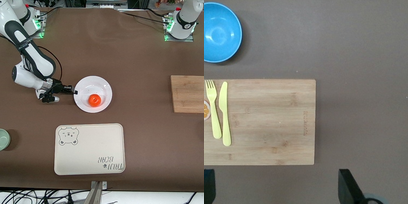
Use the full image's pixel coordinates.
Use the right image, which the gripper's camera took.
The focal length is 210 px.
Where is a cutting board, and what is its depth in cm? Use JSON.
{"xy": [253, 122], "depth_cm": 55.7}
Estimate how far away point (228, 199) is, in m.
0.60
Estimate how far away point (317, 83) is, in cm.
55.5
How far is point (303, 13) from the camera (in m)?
0.53
